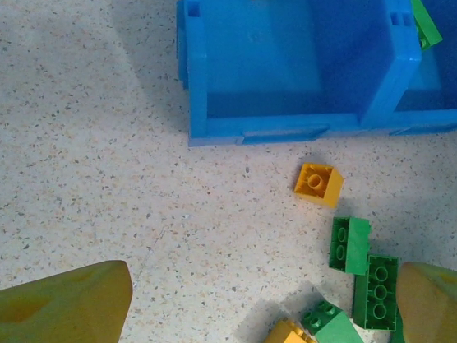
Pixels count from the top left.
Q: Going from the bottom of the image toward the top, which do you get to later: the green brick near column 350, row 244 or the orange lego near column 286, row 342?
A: the green brick
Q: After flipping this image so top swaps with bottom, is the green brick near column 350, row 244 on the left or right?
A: right
